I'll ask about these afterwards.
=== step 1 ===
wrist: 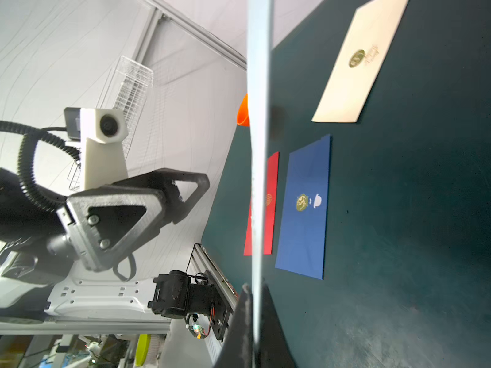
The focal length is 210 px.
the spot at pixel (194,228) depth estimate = 81.9 cm
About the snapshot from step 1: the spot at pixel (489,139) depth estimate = 18.2 cm
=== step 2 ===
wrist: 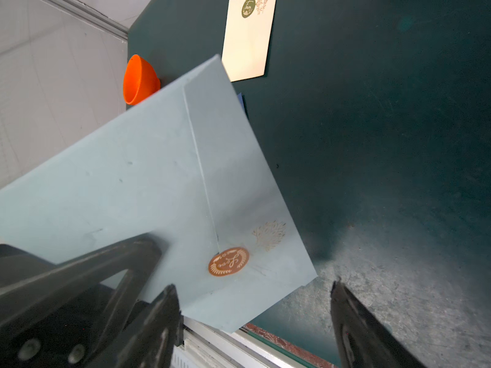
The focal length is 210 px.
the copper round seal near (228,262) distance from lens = 15.1 cm
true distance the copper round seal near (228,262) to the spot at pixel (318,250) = 14.0 cm
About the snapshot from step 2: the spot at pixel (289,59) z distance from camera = 28.3 cm
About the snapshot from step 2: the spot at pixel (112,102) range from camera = 68.2 cm
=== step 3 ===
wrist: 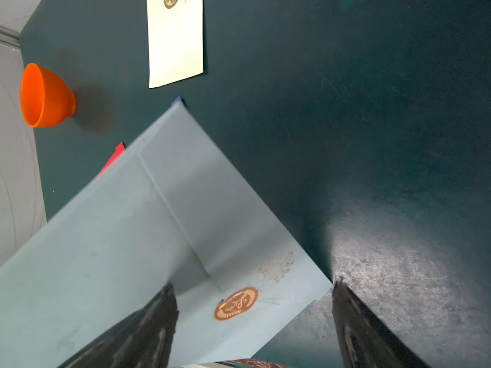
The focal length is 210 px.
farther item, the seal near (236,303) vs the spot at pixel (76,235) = the seal near (236,303)
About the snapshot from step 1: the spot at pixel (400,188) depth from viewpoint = 23.5 cm
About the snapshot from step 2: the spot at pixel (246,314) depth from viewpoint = 20.6 cm
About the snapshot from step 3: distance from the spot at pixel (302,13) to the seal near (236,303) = 25.6 cm
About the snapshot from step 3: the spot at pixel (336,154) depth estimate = 20.0 cm
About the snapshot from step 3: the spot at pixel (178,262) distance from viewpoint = 9.7 cm
